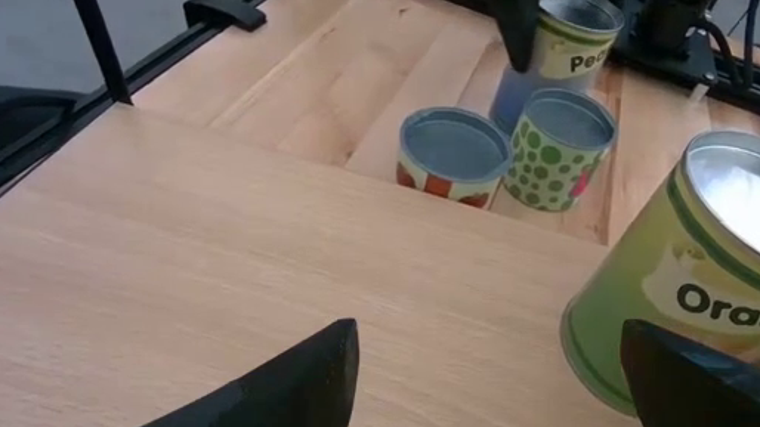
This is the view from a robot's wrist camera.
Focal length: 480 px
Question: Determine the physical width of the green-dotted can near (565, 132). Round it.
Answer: 6 centimeters.

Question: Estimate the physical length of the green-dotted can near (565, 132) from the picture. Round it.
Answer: 8 centimeters.

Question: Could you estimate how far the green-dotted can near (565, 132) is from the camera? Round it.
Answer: 31 centimeters.

